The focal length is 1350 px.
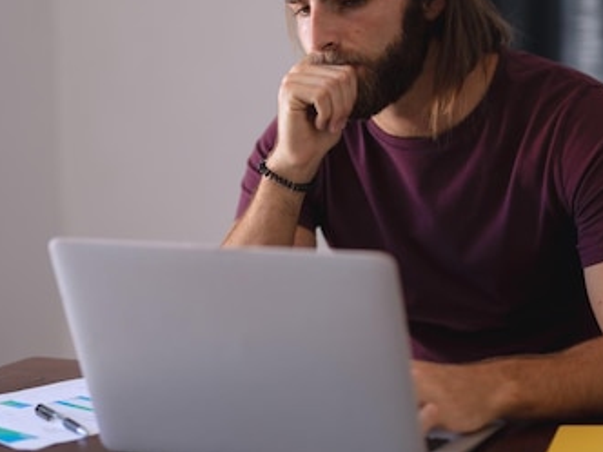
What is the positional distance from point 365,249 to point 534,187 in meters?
0.27

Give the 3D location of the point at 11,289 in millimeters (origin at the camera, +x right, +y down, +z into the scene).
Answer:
(-775, 170, 3621)

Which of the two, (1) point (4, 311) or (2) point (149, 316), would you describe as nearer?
(2) point (149, 316)

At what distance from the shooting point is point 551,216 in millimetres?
1767

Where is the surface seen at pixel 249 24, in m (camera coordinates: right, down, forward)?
(-0.13, -0.52, 3.49)

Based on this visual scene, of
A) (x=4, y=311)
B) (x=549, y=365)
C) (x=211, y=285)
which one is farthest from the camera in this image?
(x=4, y=311)

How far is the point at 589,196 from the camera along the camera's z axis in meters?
1.68

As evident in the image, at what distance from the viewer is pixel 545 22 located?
306cm

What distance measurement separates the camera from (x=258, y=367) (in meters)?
1.18

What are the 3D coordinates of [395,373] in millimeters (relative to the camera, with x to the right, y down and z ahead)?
(78, 122, 1124)

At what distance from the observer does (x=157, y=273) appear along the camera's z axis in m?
1.18

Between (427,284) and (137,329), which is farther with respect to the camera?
(427,284)

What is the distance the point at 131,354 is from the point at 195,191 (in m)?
2.42

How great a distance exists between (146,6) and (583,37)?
1.24m

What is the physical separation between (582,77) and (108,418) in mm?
871

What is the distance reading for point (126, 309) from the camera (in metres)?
1.21

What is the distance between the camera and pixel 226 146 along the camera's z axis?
11.7 feet

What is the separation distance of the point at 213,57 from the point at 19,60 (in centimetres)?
54

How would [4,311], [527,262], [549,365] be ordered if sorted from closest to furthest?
[549,365]
[527,262]
[4,311]

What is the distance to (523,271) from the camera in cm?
180

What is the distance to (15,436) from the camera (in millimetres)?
1392

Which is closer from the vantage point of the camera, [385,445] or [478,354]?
[385,445]

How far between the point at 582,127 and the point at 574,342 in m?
0.30
